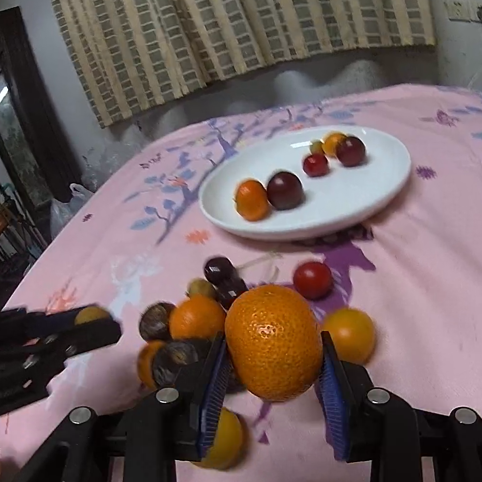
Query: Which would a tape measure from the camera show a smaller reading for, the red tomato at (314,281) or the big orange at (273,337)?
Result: The big orange
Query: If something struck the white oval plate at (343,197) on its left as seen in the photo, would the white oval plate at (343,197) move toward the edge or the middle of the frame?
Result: The edge
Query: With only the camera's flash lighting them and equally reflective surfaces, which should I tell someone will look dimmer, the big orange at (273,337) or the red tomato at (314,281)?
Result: The red tomato
